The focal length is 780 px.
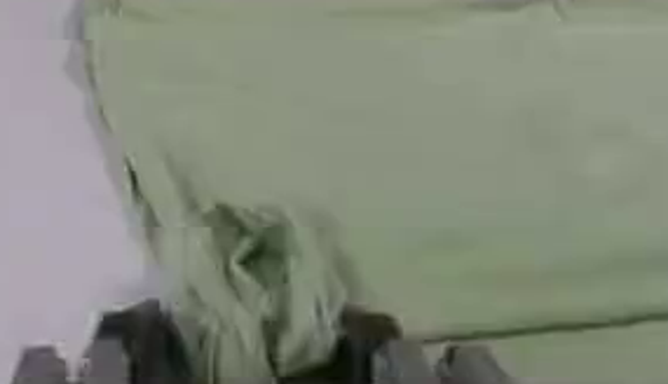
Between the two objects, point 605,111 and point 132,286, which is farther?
point 605,111

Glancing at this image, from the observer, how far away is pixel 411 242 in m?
0.268

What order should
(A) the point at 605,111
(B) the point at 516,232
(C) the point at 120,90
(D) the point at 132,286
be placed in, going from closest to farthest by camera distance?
(D) the point at 132,286
(B) the point at 516,232
(C) the point at 120,90
(A) the point at 605,111

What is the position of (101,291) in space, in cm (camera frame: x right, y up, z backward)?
(-7.3, -3.2, -23.8)

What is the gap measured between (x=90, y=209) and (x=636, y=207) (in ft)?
0.684

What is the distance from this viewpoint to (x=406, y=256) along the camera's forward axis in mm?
261

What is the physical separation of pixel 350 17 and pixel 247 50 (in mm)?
79

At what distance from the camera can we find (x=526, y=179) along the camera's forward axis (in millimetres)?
317

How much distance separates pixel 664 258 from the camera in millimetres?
296

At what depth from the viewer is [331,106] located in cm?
34.5

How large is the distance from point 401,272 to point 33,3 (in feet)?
0.933

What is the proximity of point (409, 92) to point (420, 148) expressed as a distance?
0.051 meters

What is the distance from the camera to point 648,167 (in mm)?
336

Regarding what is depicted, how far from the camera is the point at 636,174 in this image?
0.329 metres

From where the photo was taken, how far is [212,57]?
37.8cm

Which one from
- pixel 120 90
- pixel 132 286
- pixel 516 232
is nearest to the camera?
pixel 132 286

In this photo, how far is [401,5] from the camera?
18.24 inches

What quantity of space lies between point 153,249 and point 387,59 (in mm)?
188

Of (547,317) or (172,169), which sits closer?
(547,317)

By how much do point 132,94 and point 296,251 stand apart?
0.143m

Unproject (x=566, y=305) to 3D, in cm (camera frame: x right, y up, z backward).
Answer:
(6.8, -3.4, -24.9)

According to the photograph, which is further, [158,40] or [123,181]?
[158,40]

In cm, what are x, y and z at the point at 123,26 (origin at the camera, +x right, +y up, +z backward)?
(-11.2, 8.8, -39.6)
